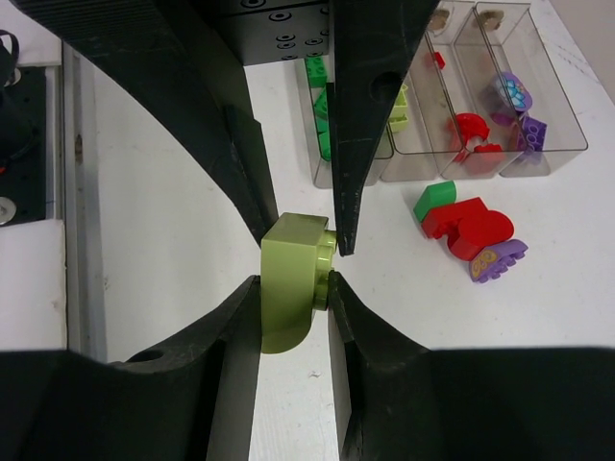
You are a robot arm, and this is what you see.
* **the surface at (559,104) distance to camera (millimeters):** 467
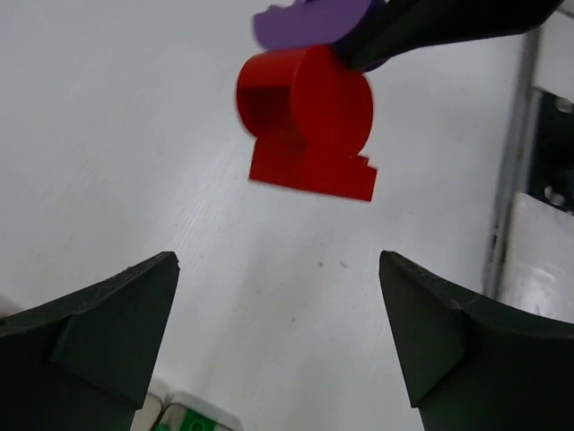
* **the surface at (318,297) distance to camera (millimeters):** 404
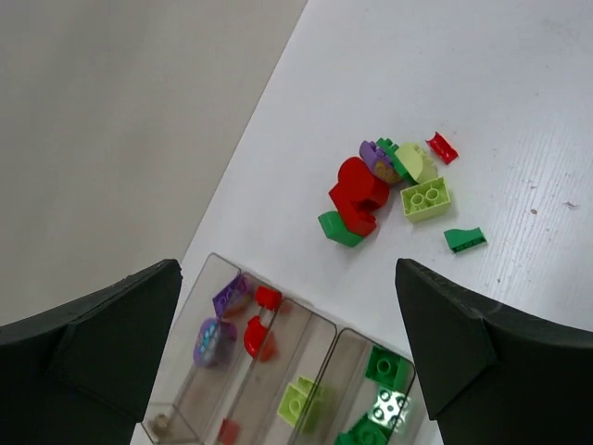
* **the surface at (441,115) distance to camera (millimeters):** 424
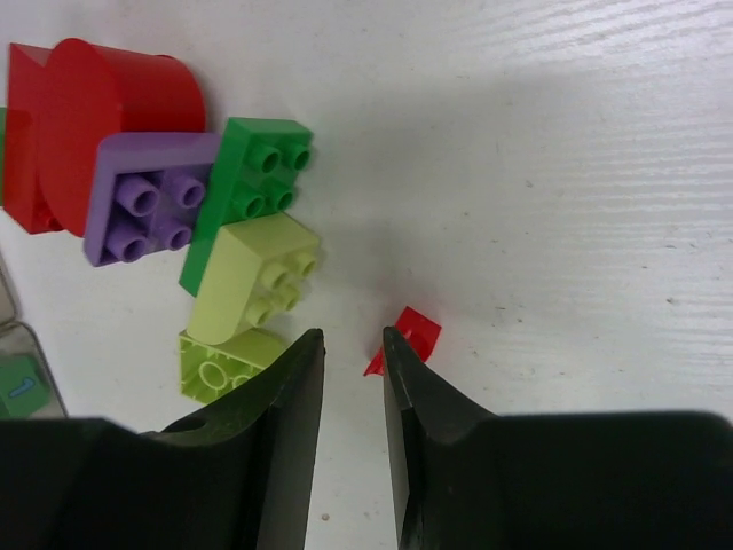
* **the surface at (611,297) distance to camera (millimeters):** 143
